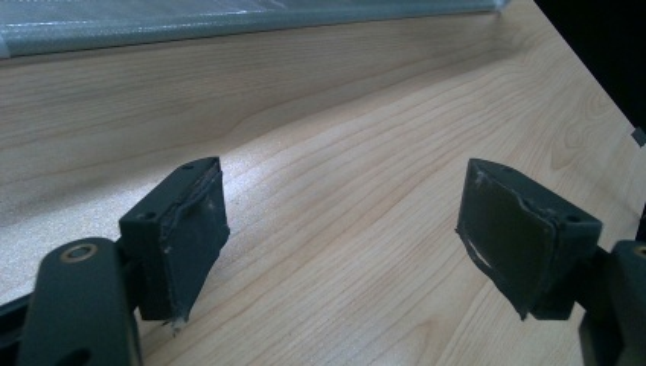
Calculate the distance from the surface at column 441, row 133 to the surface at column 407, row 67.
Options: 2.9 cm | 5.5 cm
5.5 cm

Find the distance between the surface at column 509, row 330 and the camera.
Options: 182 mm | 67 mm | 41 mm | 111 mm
182 mm

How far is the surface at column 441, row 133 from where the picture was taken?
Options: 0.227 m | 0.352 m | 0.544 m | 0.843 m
0.227 m

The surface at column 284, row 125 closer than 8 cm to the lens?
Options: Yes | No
No

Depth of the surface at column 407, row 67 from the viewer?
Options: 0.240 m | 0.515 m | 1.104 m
0.240 m

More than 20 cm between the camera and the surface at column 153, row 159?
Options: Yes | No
No

